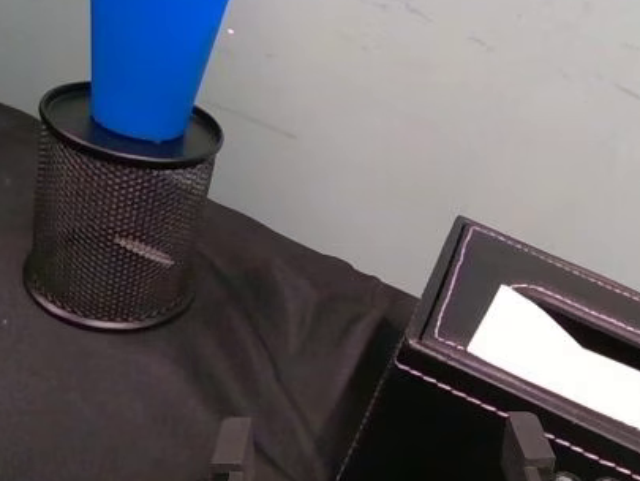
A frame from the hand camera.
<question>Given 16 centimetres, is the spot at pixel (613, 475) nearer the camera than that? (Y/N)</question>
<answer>N.</answer>
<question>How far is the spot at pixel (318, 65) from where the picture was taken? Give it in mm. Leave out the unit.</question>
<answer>689</answer>
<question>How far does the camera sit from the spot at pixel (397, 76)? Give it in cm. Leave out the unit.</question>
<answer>66.6</answer>
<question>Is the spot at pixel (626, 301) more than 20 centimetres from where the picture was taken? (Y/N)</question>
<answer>Y.</answer>
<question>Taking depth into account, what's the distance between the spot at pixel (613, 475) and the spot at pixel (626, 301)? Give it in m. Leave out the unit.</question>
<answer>0.106</answer>
